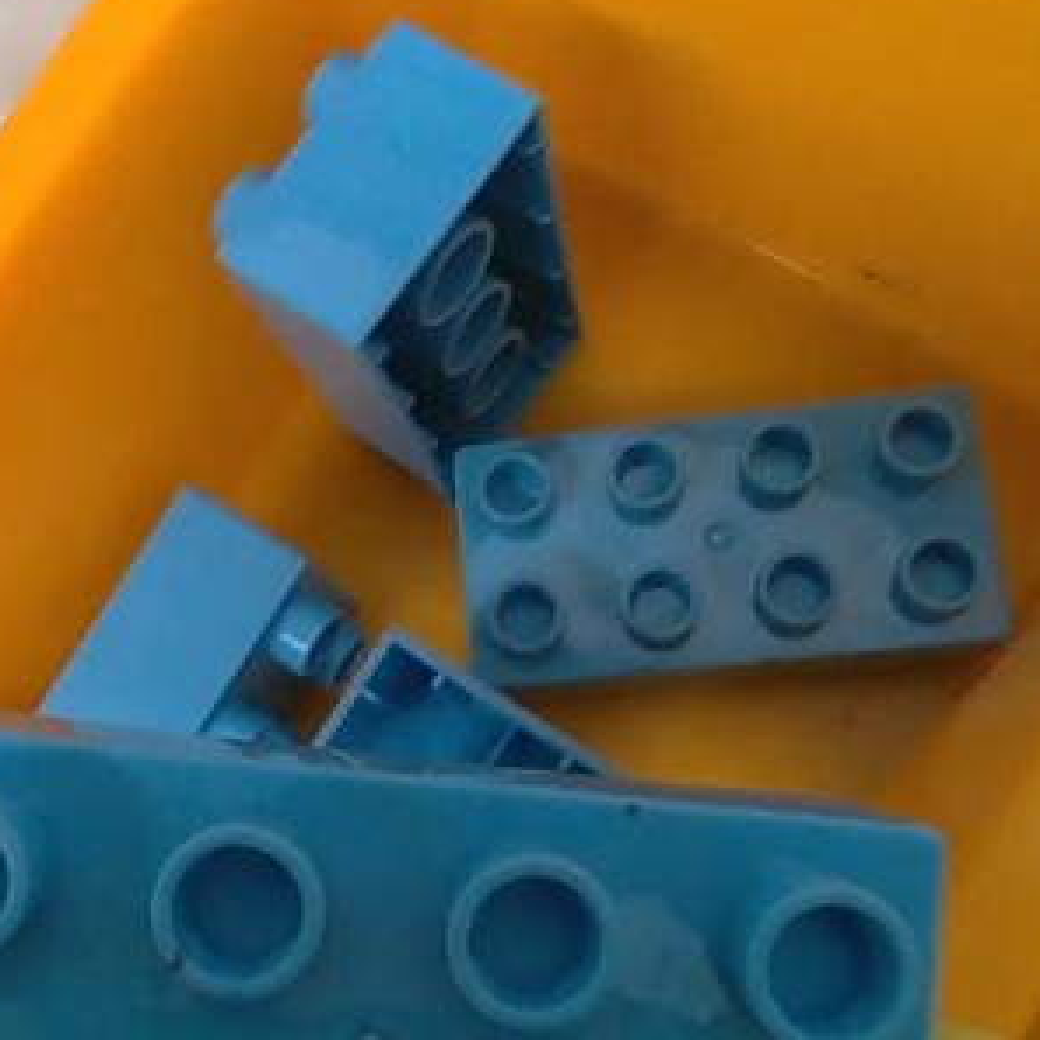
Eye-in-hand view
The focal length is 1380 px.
If I exchange the positions of the flat two-by-four and the tilted two-by-two, which way does the tilted two-by-two travel in this photo, left or right?
right

If paper is unrolled rightward across the image from beyond both, which of the flat two-by-four or the tilted two-by-two vanishes under it second?
the flat two-by-four

With y growing downward, would a filter keeping objects whose y is smaller than the y of the tilted two-by-two keep the flat two-by-four?
no

